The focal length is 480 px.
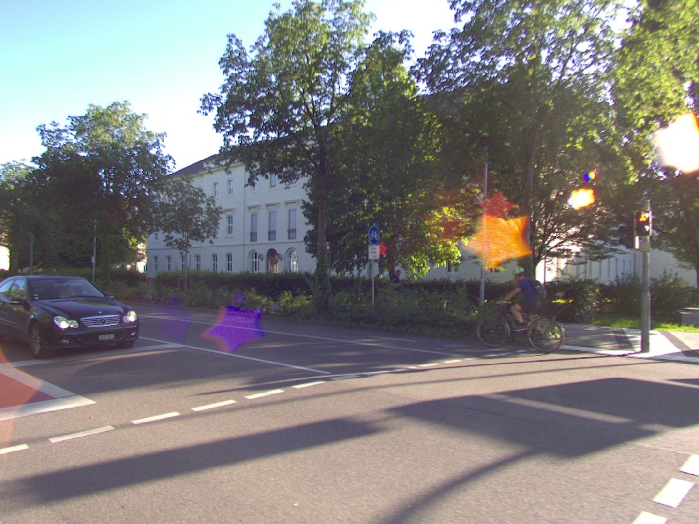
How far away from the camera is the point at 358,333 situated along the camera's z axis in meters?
13.1

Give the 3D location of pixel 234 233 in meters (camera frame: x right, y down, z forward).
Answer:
(-12.37, -3.02, 50.98)

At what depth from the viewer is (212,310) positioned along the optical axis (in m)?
19.9

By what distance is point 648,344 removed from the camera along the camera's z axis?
1133 cm

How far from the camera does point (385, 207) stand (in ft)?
73.4

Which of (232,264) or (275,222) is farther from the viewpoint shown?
(232,264)

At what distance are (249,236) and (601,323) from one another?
3824 centimetres

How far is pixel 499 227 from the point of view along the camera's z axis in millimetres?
19266

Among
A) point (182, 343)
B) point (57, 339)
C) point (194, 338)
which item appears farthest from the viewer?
point (194, 338)

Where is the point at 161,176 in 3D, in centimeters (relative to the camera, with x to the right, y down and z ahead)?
(-1037, -459, 2581)

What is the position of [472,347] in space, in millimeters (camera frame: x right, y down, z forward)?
(2635, 1808, 10770)

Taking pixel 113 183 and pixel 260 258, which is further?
pixel 260 258

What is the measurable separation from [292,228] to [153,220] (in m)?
20.6

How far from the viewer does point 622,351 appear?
1094 cm

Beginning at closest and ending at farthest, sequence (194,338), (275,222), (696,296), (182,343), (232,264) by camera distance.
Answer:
(182,343), (194,338), (696,296), (275,222), (232,264)

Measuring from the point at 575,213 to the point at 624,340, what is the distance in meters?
6.84

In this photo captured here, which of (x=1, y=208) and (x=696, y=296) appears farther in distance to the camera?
(x=1, y=208)

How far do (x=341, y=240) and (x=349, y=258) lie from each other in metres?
2.22

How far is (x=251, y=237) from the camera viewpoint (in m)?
49.5

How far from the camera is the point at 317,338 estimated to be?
11.5 m

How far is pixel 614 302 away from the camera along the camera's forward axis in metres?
21.6

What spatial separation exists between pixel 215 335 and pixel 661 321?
14529 millimetres

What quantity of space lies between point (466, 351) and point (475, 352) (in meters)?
0.19
